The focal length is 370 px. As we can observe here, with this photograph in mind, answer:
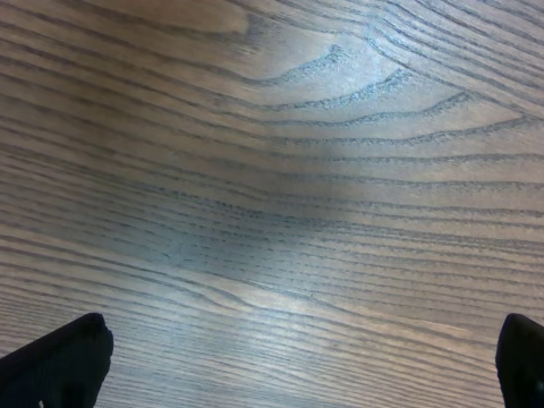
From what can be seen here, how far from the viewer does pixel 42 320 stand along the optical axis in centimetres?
19.5

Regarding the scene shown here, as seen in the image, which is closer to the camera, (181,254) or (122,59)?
(122,59)

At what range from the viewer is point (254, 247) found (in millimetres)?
184

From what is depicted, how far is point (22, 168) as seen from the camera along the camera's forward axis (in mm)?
165

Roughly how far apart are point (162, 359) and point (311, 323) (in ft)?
0.28

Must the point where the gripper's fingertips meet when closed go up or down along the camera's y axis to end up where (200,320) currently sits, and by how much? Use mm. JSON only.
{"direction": "down", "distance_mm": 28}

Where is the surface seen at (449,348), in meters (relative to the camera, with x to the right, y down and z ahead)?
(0.106, 0.086, 0.213)

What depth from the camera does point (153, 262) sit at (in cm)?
18.5

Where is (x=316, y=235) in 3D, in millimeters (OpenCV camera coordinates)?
(22, 15, 182)

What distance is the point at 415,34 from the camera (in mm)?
149

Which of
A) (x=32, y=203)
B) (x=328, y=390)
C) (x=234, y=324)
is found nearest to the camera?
(x=32, y=203)

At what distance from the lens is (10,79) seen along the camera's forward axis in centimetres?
15.1

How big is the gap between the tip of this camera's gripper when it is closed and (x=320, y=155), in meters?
0.09

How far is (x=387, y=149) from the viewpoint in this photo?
6.57 inches

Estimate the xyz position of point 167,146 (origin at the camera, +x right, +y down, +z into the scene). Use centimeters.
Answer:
(-4.6, -2.5, 16.4)

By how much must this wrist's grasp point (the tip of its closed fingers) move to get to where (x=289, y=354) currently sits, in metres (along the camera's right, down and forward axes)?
(0.007, 0.052, 0.115)

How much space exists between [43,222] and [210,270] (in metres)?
0.08

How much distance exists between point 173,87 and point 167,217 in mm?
59

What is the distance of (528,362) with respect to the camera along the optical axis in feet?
0.26

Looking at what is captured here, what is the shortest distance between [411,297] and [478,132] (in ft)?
0.30

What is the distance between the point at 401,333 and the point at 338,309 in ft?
0.14

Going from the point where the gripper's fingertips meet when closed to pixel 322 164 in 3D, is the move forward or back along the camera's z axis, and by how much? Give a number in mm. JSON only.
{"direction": "forward", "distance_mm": 74}

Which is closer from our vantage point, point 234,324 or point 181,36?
point 181,36

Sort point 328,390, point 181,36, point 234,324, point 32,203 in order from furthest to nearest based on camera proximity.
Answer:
point 328,390 → point 234,324 → point 32,203 → point 181,36

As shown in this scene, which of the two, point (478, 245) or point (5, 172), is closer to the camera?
point (5, 172)

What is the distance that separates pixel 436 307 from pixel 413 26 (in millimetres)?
146

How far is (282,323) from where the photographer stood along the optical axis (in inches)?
7.94
